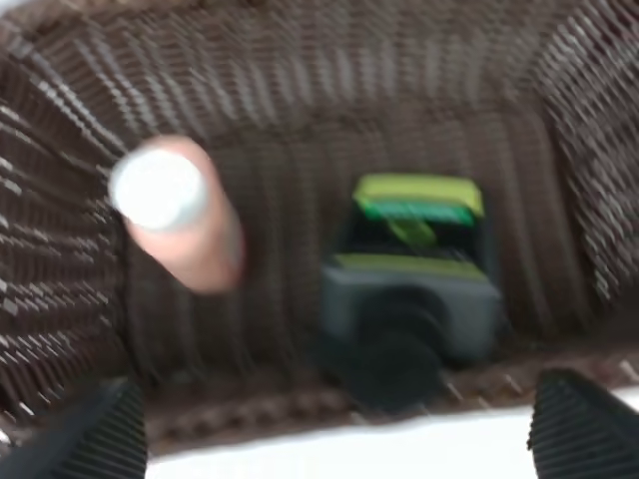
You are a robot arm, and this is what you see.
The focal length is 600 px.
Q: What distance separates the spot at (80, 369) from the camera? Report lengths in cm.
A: around 29.0 cm
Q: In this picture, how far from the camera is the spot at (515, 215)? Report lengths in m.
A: around 0.342 m
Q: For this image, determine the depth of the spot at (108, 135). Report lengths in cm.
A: around 34.4 cm
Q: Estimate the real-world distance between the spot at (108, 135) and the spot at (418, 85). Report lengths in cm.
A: around 17.9 cm
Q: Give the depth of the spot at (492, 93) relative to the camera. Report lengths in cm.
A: around 35.7 cm
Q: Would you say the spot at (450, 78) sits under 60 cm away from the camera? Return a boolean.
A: true
